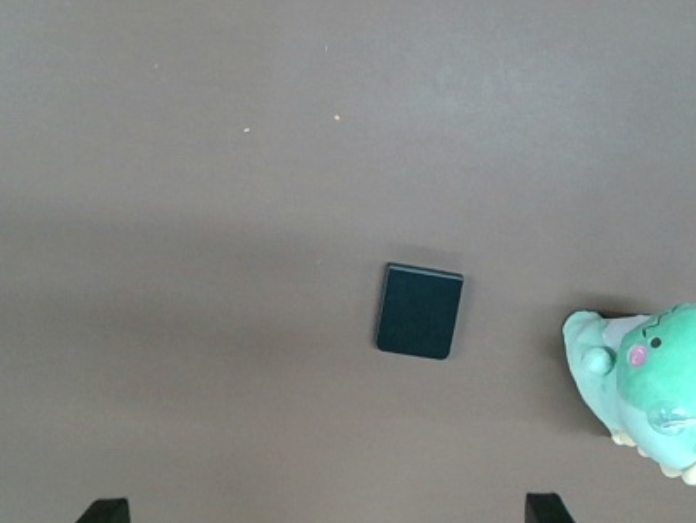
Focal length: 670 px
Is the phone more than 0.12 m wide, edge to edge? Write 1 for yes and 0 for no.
0
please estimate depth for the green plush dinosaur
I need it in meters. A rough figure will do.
0.48 m
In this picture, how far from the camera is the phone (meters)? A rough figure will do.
0.63 m
